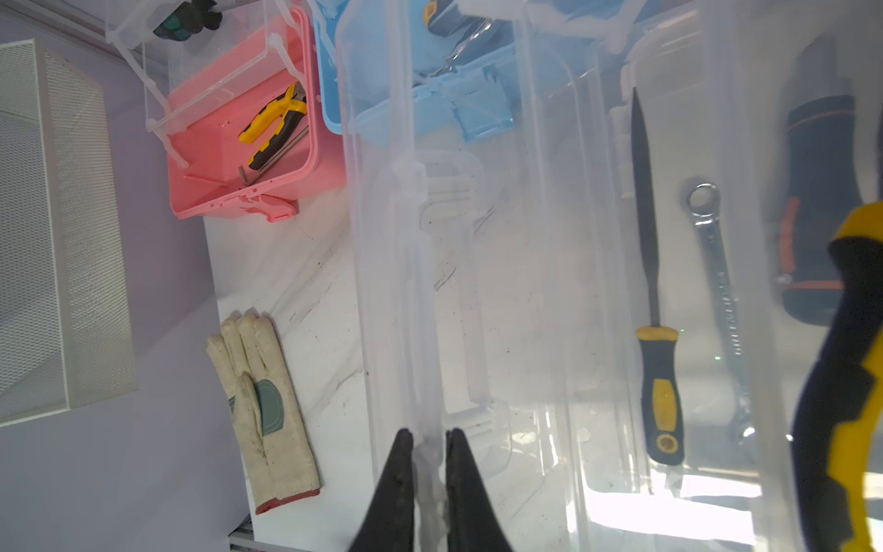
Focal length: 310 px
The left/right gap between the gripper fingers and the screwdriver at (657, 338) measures 161 millimetres right.
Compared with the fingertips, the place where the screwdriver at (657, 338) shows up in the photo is higher.
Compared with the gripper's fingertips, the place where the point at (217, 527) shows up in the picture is lower.
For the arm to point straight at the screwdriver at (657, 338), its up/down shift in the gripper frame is 53 millimetres down.
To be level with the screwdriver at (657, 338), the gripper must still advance 117 millimetres.
